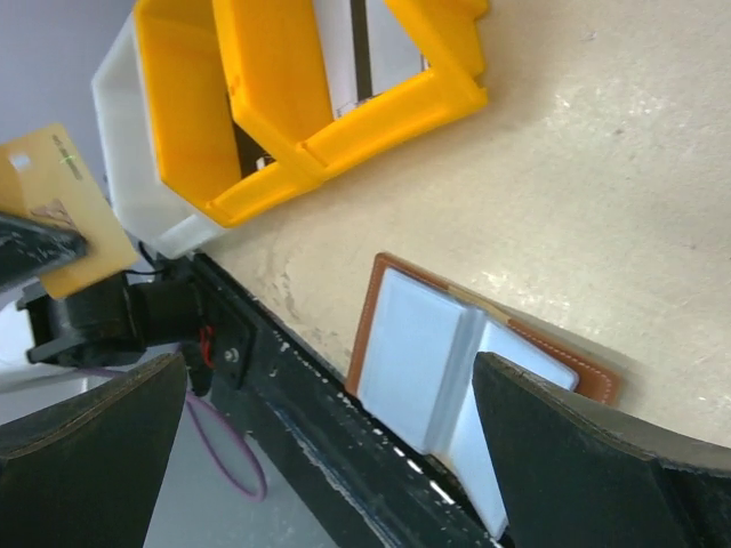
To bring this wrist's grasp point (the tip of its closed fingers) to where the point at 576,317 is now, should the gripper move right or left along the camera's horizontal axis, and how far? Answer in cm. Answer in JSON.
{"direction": "right", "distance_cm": 11.0}

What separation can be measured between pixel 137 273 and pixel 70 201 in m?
0.324

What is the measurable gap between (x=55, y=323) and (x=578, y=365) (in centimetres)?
38.2

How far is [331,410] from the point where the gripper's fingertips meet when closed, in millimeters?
233

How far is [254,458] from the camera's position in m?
0.453

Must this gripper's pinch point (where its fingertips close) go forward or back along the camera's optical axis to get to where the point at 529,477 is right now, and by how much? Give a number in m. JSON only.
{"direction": "back", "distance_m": 0.041}

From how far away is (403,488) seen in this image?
0.322m

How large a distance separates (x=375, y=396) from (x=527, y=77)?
0.667ft

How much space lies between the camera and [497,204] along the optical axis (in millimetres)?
261

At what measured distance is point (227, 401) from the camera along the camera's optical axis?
471 millimetres

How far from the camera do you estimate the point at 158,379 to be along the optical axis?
0.390 ft

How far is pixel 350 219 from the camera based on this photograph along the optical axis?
0.340m

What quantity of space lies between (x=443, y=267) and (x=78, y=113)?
0.543m

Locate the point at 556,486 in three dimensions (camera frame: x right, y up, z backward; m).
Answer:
(0.036, -0.040, -0.094)

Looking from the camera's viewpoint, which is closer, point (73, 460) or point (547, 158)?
point (73, 460)

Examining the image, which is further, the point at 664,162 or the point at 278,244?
the point at 278,244

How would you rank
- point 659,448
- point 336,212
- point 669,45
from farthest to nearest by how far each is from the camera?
point 336,212
point 669,45
point 659,448

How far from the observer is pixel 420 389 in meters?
0.292

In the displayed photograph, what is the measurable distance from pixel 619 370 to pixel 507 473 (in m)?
0.133

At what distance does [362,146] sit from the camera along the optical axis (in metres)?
0.276

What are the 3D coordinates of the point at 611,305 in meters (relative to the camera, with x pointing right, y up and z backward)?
(0.109, -0.014, -0.227)

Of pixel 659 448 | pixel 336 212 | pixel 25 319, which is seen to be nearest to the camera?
pixel 659 448

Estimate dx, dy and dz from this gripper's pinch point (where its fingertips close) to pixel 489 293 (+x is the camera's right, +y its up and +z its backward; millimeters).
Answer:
(77, 18, -122)

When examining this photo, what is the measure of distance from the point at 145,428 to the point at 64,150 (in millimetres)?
207

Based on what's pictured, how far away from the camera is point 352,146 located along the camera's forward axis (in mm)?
278

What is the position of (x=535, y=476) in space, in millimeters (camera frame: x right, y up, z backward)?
(35, -42, -104)
